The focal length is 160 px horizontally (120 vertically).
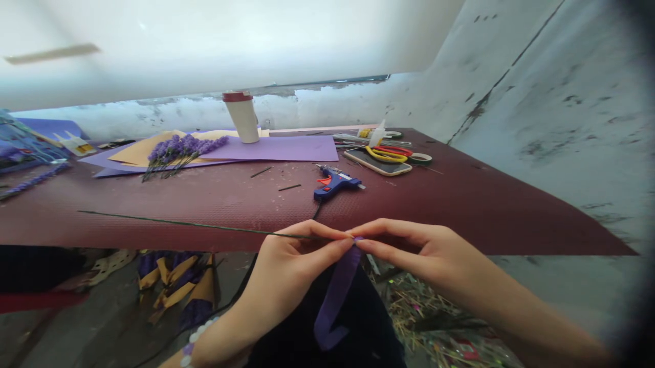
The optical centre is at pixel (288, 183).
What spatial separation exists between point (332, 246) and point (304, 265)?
34mm

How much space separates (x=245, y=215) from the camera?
0.288 m

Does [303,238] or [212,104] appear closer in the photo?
[303,238]

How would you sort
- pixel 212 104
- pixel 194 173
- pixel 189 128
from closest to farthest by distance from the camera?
pixel 194 173 → pixel 212 104 → pixel 189 128

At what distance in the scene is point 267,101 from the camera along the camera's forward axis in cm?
66.8

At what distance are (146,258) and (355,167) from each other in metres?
1.374

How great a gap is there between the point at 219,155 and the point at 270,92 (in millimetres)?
418

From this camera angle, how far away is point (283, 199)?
317 mm

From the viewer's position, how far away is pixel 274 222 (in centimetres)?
27.3

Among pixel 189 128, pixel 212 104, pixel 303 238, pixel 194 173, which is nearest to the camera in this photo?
pixel 303 238

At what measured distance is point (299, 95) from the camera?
652 mm

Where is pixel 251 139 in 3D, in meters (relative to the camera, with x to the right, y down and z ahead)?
(-0.127, -0.199, 0.558)

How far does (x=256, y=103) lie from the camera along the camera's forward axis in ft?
2.196

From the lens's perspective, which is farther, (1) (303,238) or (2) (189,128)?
(2) (189,128)

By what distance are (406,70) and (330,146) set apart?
497mm

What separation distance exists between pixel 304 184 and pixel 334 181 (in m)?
0.064

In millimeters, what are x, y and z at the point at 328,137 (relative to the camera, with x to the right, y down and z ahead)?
(140, -214, 569)

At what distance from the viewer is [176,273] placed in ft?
2.975

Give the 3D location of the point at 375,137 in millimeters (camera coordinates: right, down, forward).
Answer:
(251, -176, 466)

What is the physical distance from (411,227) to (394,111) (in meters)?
0.828

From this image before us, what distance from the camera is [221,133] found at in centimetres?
63.4

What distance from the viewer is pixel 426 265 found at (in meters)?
0.123
